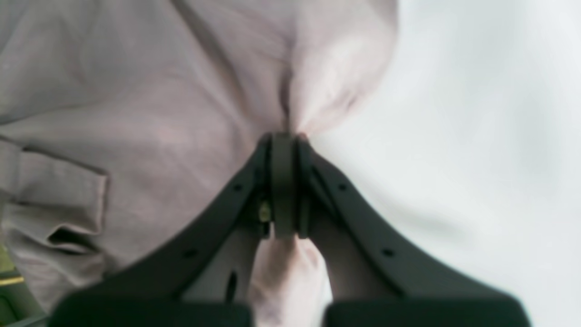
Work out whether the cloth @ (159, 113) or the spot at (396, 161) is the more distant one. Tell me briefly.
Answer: I'd go with the cloth @ (159, 113).
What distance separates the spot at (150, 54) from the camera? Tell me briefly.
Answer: 16.3 centimetres.
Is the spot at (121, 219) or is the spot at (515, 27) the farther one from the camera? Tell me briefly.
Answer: The spot at (121, 219) lies farther out.
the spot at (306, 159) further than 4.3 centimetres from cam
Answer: Yep.
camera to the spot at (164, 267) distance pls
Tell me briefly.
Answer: Depth: 5.4 centimetres.
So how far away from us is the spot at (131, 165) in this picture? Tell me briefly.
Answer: It's about 17.3 centimetres away.
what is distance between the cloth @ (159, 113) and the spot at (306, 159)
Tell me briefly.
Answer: approx 12.0 centimetres
